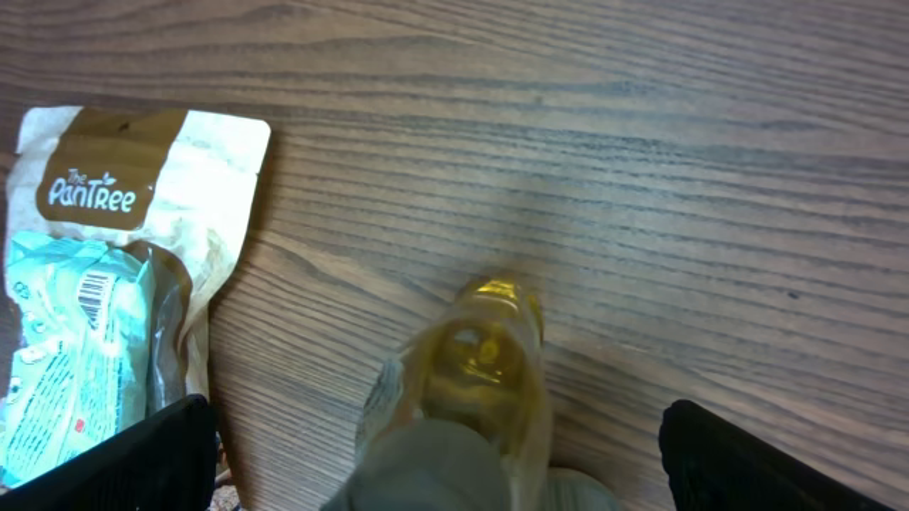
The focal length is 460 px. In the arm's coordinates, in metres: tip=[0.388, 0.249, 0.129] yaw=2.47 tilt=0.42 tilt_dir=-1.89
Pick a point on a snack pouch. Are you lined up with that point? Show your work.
Snack pouch: at (131, 185)
Going straight down, the gripper lands at: (493, 315)
Offset right in the picture ≈ -0.171 m
Offset up in the picture ≈ 0.062 m
Picture right, in the arm's axes = (cos(yaw), sin(yaw)) = (cos(2.47), sin(2.47)) = (-0.783, 0.622)
Picture up, in the arm's axes = (-sin(yaw), cos(yaw)) = (-0.622, -0.783)
Move = offset right × picture right + offset up × picture up = -0.171 × (-0.783, 0.622) + 0.062 × (-0.622, -0.783) = (0.095, -0.155) m
Goal = tip + move = (0.388, 0.249) + (0.095, -0.155) = (0.483, 0.094) m
Distance to move = √(0.095² + (-0.155)²) = 0.182 m
Lined up (within 0.02 m)? 0.182 ≥ 0.02, so no
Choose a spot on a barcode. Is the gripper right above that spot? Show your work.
Barcode: at (93, 295)
Going straight down, the gripper lands at: (493, 315)
Offset right in the picture ≈ -0.169 m
Offset up in the picture ≈ 0.011 m
Picture right, in the arm's axes = (cos(yaw), sin(yaw)) = (cos(2.47), sin(2.47)) = (-0.783, 0.622)
Picture up, in the arm's axes = (-sin(yaw), cos(yaw)) = (-0.622, -0.783)
Move = offset right × picture right + offset up × picture up = -0.169 × (-0.783, 0.622) + 0.011 × (-0.622, -0.783) = (0.125, -0.114) m
Goal = tip + move = (0.388, 0.249) + (0.125, -0.114) = (0.513, 0.135) m
Distance to move = √(0.125² + (-0.114)²) = 0.169 m
Lined up (within 0.02 m)? 0.169 ≥ 0.02, so no
